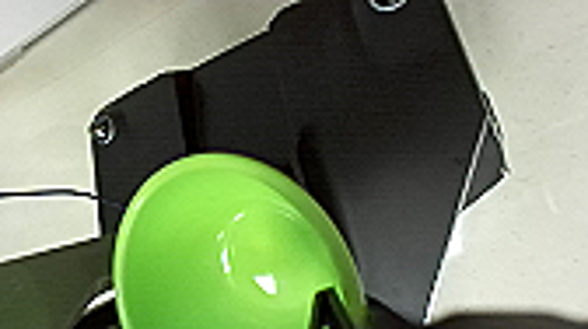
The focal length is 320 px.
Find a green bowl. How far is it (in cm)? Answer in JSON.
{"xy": [232, 250], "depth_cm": 18.0}
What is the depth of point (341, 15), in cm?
43.5
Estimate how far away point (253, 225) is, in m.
0.176
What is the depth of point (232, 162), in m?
0.143
